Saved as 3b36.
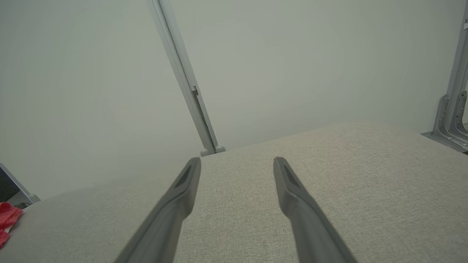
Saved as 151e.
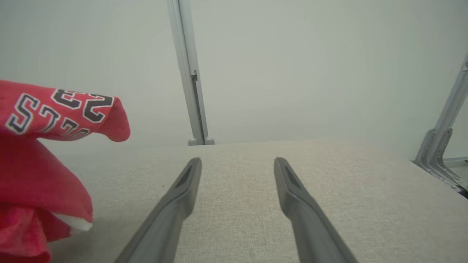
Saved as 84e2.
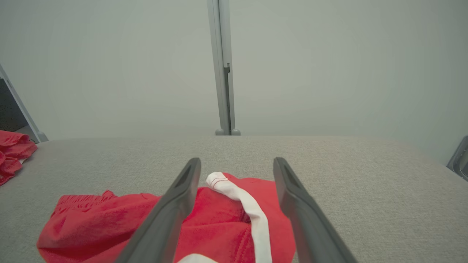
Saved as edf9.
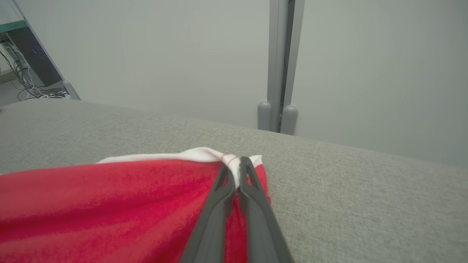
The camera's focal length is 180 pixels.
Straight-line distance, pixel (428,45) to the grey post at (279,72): 27.4 cm.
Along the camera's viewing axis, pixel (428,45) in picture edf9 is 29.7 cm out.
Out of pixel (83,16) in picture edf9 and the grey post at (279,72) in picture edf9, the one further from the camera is pixel (83,16) in picture edf9.
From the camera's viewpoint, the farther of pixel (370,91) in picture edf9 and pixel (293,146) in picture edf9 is pixel (370,91) in picture edf9.
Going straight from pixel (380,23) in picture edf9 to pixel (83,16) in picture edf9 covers 82.5 cm.
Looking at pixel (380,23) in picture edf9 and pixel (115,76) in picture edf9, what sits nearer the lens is pixel (380,23) in picture edf9.
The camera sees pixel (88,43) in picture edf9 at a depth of 63.1 cm.
